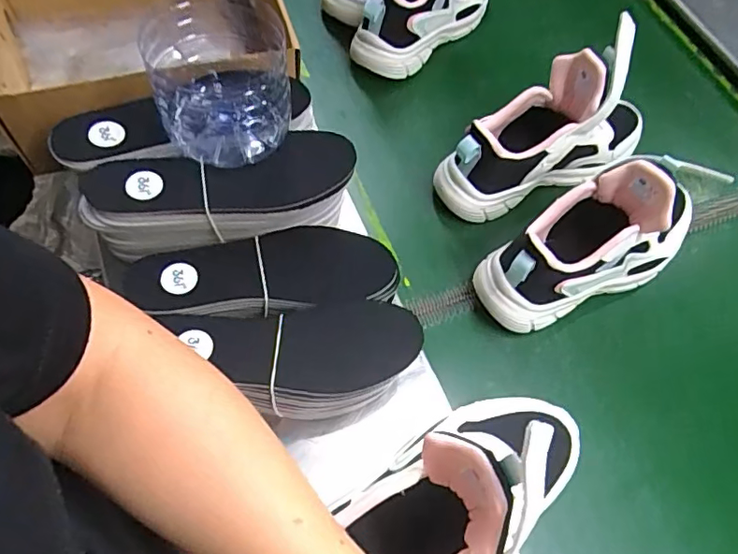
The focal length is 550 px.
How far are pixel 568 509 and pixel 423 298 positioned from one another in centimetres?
21.8

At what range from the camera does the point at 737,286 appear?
0.553m

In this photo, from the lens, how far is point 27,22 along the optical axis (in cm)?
57.4

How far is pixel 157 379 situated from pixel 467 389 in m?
0.322

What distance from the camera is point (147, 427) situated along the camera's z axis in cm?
23.5

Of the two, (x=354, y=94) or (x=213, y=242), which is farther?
(x=354, y=94)

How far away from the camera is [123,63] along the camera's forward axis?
58.1cm

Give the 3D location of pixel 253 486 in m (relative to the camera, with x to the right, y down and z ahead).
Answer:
(-0.050, 0.091, 0.242)

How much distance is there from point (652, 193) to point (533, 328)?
0.158 m

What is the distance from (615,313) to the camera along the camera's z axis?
545 mm

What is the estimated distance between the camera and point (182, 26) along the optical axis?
427 mm

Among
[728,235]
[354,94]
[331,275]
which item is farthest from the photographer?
[354,94]

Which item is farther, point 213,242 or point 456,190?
point 456,190

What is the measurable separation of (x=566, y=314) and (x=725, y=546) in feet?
0.760

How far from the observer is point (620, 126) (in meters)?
0.607

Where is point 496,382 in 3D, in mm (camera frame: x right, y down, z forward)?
(118, 97, 507)

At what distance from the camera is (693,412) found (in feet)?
1.672

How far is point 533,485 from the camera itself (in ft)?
0.917

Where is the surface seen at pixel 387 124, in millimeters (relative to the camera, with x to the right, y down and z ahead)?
(22, -177, 641)

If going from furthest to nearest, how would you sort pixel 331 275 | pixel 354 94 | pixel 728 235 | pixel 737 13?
pixel 737 13 > pixel 354 94 > pixel 728 235 > pixel 331 275

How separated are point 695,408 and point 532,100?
1.095 ft

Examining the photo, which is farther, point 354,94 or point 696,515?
point 354,94

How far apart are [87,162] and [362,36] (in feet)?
1.116
